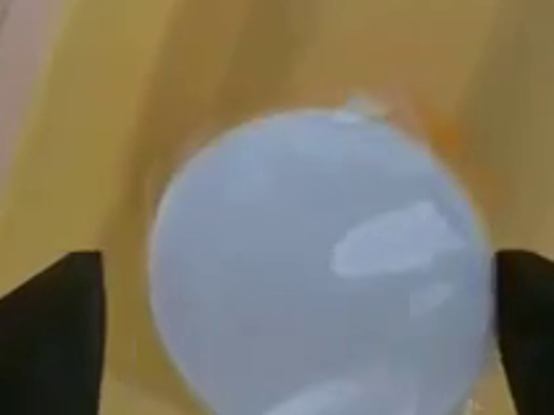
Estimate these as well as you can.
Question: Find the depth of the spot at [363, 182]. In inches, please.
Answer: about 3.8in

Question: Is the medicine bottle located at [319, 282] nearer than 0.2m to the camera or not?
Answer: yes

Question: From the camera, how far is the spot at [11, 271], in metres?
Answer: about 0.181m

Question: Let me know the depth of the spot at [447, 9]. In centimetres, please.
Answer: about 17.1cm

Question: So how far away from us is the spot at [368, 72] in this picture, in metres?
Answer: about 0.173m

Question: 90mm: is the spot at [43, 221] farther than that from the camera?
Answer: yes

